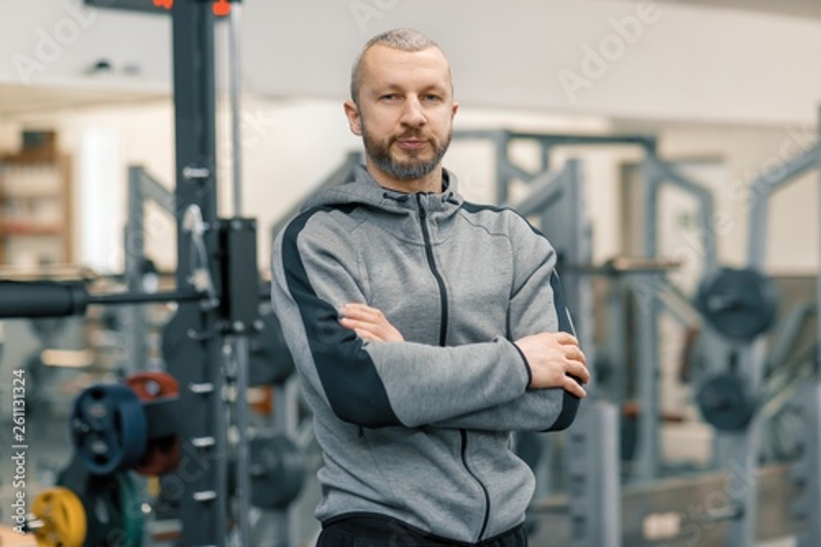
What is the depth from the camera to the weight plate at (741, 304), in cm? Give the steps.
Opposite edges: (695, 304), (777, 304)
Actual size across the line of sight ≈ 30.6 cm
Apparent size = 777 - 695 = 82 px
Focal length ≈ 1410 px
Distance = focal length × actual size / apparent size = 1410 × 30.6 / 82 = 526.2 cm
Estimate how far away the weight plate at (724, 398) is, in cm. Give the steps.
Opposite edges: (725, 373), (726, 431)
Actual size across the line of sight ≈ 21.7 cm
Apparent size = √((726 - 725)² + (431 - 373)²) = 58 px
Distance = focal length × actual size / apparent size = 1410 × 21.7 / 58 = 527.5 cm
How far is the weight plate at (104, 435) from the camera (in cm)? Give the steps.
Opposite edges: (106, 384), (106, 475)
Actual size across the line of sight ≈ 22.5 cm
Apparent size = 475 - 384 = 91 px
Distance = focal length × actual size / apparent size = 1410 × 22.5 / 91 = 348.6 cm
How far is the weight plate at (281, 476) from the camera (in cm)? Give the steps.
Opposite edges: (278, 432), (278, 510)
Actual size across the line of sight ≈ 24.6 cm
Apparent size = 510 - 432 = 78 px
Distance = focal length × actual size / apparent size = 1410 × 24.6 / 78 = 444.7 cm
